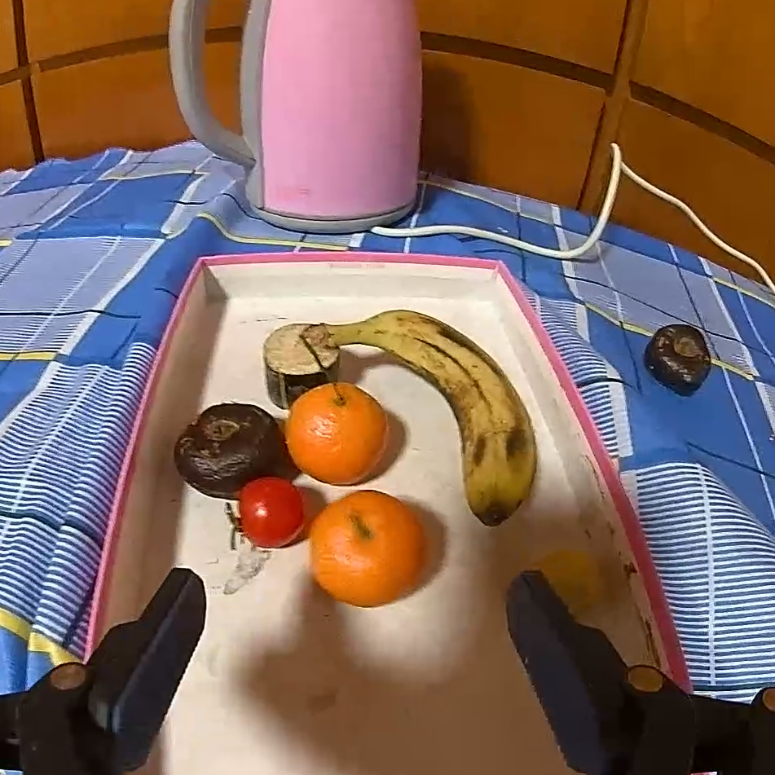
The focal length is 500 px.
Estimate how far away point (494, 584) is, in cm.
17.7
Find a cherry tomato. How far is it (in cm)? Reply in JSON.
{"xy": [271, 512], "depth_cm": 16.9}
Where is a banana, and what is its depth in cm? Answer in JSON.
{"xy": [457, 386], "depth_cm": 21.6}
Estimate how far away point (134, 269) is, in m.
0.324
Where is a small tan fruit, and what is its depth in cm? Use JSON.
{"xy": [571, 578], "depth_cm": 15.8}
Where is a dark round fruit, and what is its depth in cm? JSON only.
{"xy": [226, 449], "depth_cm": 18.4}
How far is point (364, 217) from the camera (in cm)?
35.3
